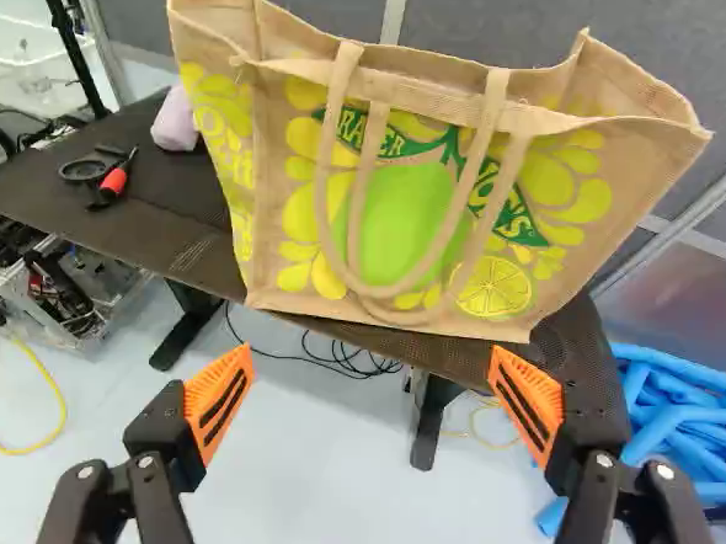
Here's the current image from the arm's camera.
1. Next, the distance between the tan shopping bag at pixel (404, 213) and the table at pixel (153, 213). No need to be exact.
About 433 millimeters.
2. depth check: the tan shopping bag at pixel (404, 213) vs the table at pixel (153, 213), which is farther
My answer is the table.
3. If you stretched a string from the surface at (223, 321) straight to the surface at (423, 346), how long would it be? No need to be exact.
Roughly 916 millimeters.
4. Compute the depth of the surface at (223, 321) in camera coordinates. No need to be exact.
1109 millimeters.
